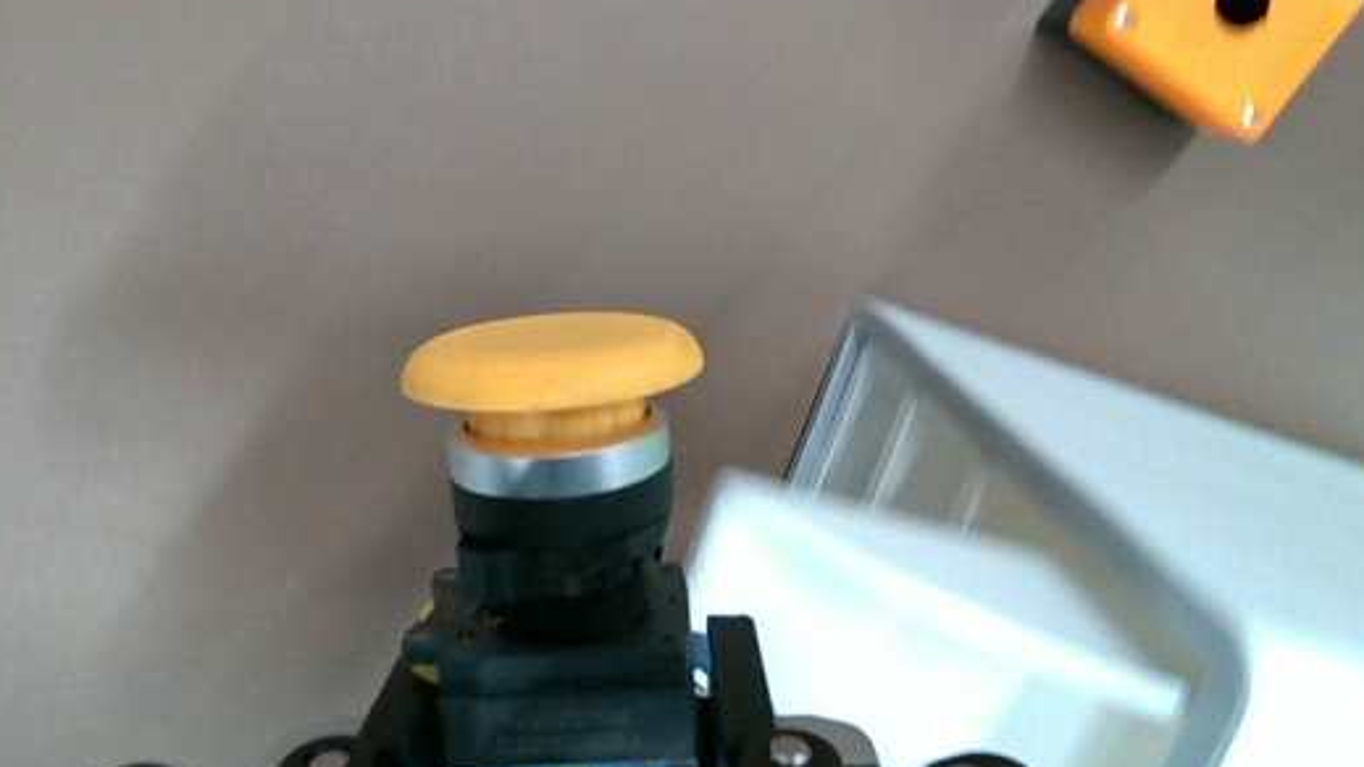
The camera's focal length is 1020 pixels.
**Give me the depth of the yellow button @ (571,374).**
13 cm

